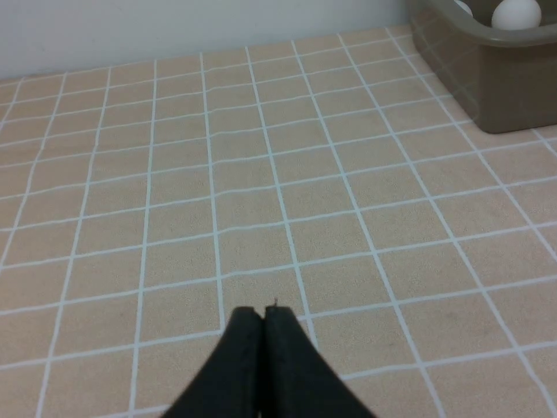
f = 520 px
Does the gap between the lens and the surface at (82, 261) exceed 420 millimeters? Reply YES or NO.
NO

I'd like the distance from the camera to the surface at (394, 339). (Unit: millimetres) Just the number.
272

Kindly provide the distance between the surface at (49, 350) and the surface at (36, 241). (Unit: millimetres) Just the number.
96

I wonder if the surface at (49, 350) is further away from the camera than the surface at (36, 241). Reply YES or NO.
NO

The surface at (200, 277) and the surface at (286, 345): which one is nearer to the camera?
surface at (286, 345)

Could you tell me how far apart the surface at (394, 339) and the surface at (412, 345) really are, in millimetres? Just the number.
9

